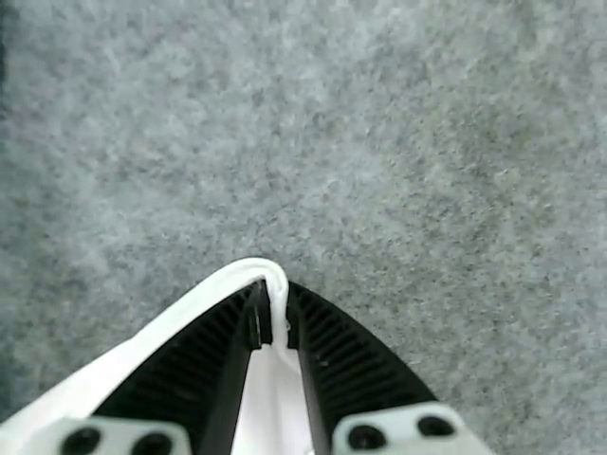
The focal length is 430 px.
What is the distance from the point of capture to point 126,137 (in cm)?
10.5

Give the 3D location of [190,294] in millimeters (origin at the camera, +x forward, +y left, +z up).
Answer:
(118, 28, -20)

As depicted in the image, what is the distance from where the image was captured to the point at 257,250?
11.8 cm

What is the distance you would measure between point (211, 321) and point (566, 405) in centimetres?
12.8

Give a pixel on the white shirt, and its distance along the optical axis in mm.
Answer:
(270, 274), 119 mm

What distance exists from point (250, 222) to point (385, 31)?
0.06 metres

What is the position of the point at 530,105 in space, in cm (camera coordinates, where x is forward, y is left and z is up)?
(11.5, -6.3, 3.1)

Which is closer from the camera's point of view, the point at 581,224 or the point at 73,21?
the point at 73,21

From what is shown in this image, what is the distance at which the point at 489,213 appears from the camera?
0.404 feet

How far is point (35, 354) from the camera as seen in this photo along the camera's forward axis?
118 millimetres

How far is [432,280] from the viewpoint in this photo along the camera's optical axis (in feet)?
0.42

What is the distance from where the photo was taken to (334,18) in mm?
103

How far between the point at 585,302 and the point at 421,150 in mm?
77

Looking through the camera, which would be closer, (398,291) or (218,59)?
(218,59)

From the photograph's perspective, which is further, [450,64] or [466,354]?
[466,354]

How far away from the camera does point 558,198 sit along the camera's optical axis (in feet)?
0.41

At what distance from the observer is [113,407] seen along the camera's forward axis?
0.08 meters
